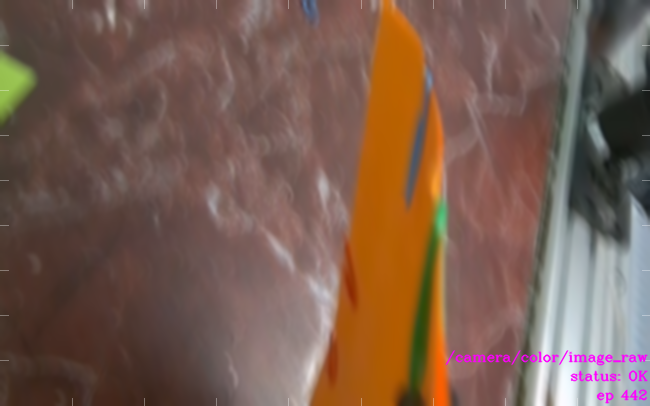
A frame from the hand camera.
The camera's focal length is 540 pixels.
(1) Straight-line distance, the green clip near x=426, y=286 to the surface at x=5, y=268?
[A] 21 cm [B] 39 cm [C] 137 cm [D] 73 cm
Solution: [A]
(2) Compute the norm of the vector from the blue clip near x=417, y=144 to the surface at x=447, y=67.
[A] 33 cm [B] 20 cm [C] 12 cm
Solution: [A]
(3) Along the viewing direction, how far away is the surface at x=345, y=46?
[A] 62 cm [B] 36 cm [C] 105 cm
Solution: [B]
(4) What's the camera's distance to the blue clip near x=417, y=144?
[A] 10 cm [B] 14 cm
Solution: [A]
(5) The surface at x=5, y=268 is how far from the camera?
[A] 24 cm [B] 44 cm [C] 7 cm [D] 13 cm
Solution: [A]
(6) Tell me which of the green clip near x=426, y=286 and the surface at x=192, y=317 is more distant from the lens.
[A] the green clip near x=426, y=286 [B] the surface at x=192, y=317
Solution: [B]
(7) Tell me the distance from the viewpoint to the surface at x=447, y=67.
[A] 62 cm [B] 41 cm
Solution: [B]
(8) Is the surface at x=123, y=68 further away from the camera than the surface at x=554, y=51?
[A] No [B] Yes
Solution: [A]
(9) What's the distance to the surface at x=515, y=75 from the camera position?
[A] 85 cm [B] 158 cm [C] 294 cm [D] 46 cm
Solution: [D]
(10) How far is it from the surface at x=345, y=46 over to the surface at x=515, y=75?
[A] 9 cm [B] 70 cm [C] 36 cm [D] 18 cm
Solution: [D]
